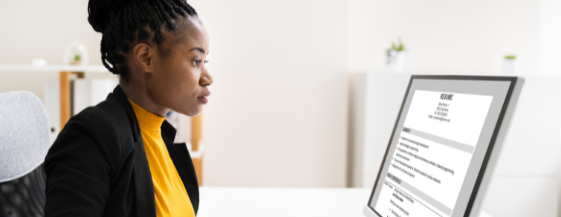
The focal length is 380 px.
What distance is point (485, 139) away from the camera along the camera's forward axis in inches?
22.3

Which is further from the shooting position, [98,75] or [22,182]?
[98,75]

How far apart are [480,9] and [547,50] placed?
1.81 ft

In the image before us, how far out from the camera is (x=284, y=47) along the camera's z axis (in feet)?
7.78

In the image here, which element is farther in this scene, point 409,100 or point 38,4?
point 38,4

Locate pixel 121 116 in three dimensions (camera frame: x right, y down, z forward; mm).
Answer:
(-267, 13, 642)

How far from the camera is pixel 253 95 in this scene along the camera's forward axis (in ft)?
7.87

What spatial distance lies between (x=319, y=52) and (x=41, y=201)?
1791 millimetres

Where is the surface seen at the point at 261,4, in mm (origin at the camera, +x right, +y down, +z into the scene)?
(-114, -645, 2341)

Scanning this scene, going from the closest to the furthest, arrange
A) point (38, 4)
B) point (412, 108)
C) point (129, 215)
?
point (129, 215), point (412, 108), point (38, 4)

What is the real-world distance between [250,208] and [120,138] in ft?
1.83

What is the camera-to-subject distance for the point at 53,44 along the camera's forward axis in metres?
2.23

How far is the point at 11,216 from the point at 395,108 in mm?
1934

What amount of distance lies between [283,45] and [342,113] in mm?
574

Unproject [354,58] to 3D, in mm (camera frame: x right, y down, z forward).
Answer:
(504, -340, 2568)

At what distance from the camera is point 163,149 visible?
80 centimetres

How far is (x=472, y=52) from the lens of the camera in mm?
2616

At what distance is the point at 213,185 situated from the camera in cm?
245

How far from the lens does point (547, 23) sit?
259 cm

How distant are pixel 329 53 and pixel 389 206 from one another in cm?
170

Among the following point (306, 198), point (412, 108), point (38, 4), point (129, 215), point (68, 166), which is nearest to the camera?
point (68, 166)

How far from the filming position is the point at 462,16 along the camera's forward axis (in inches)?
102

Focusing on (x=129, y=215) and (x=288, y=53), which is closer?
(x=129, y=215)
